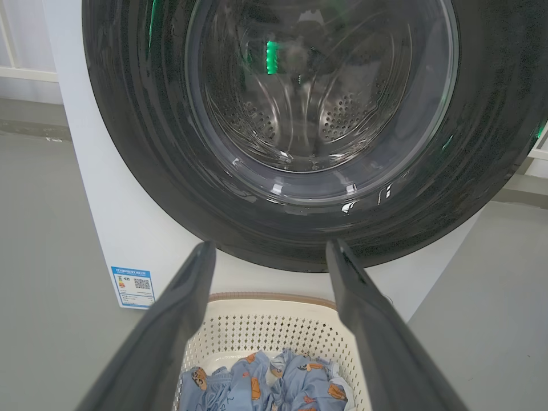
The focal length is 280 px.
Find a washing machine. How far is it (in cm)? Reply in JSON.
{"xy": [291, 123], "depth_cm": 38.9}
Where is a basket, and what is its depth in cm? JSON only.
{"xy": [255, 321], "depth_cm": 48.9}
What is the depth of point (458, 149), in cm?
33.0
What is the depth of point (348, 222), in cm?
39.1
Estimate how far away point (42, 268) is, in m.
0.600
